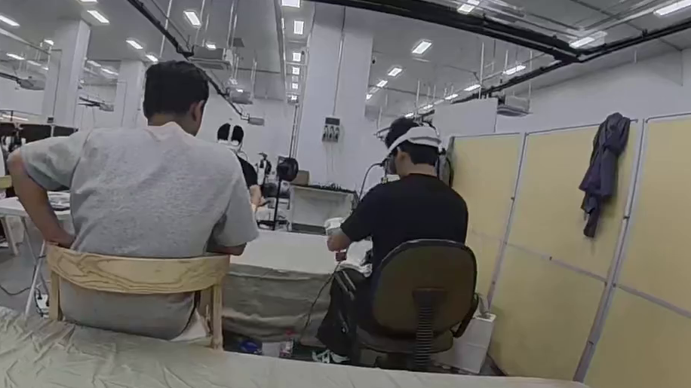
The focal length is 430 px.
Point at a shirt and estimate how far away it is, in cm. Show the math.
Pixel: (409, 209)
Edge pixels: (346, 234), (464, 200)
Apparent span = √((464 - 346)² + (234 - 200)²) = 123 px
True span ≈ 46.1 cm
Depth = focal length · true span / apparent span = 430 · 46.1 / 123 = 161.2 cm
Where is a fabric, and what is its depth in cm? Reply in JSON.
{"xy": [600, 181], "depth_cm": 144.5}
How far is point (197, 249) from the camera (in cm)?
112.9
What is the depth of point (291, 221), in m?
6.52
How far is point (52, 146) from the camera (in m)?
1.03
